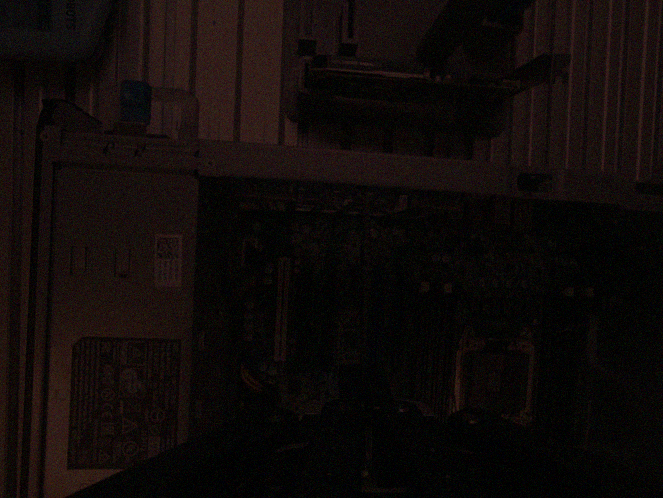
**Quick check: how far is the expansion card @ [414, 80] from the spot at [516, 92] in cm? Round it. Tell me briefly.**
Around 8 centimeters, point to point.

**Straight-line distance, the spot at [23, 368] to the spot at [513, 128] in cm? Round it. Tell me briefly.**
~50 centimeters

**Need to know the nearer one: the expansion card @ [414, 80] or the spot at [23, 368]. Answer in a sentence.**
The expansion card @ [414, 80] is in front.

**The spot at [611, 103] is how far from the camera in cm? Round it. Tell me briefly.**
Somewhere near 41 centimeters.

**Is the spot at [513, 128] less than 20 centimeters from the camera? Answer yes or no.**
no

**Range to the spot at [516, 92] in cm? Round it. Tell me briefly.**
31 centimeters from the camera.

